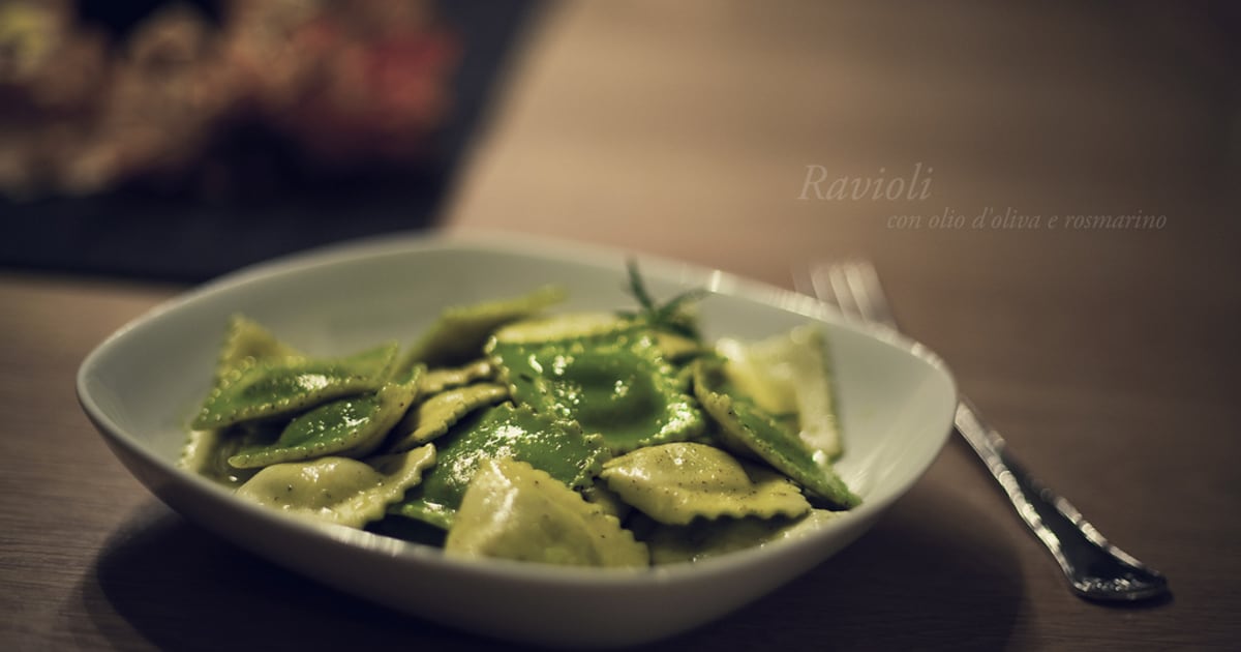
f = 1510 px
Q1. What's the camera's distance to the rosemary sprig at 666,309? No need to be exact. Answer in a sentence.
A1. The depth is 40cm.

Q2. From where this photo was taken, how far away is the green ravioli at 502,445? No need to be exact. Answer in a sentence.
A2. That's 35cm.

Q3. Estimate depth: the spot at pixel 990,391. No need to be exact. Tell me briefly.
A3. Maybe 47cm.

Q4. Find the distance between the fork at 991,447 and the camera. No need to be exact. Answer in a sentence.
A4. The fork at 991,447 sits about 42cm away.

Q5. The spot at pixel 325,310 and the spot at pixel 942,305: which one is nearer to the camera? Answer in a sentence.
A5. Pretty sure it's the spot at pixel 325,310.

